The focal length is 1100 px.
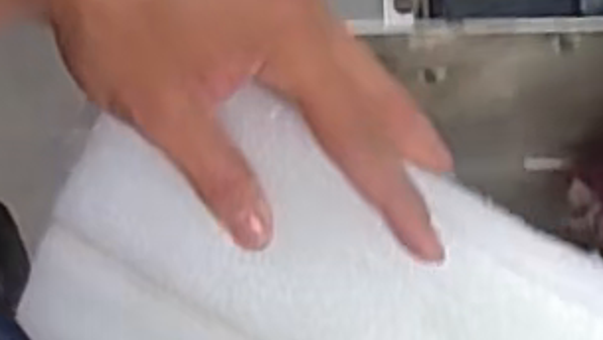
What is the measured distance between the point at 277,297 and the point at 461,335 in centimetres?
7.3

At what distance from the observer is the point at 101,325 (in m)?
0.481

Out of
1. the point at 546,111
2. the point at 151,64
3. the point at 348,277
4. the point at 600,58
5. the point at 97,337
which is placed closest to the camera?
the point at 151,64

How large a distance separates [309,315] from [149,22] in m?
0.133

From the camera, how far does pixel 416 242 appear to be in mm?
395

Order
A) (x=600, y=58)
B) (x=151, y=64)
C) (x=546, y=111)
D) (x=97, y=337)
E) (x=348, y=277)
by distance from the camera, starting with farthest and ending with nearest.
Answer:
(x=546, y=111) > (x=600, y=58) > (x=97, y=337) > (x=348, y=277) > (x=151, y=64)

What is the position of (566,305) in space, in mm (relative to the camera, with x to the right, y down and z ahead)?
(96, 50, 405)

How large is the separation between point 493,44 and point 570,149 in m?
0.184

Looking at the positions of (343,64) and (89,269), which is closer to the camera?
(343,64)

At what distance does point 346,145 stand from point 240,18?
2.32 inches

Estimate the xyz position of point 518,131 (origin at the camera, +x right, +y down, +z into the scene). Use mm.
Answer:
(130, -23, 677)

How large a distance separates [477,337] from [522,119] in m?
0.271

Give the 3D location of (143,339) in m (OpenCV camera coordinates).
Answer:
(-0.070, 0.075, 0.480)

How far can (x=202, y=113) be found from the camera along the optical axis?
1.271 feet

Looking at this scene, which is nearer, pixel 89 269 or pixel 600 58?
pixel 89 269

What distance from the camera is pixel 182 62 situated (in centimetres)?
37.9

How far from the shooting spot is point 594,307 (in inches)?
16.14

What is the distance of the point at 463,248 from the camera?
0.402 m

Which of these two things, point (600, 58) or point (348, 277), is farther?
point (600, 58)

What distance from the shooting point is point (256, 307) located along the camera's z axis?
1.447ft

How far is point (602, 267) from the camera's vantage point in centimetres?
42.7

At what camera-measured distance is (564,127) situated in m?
0.674

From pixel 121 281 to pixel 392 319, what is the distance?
11.6cm
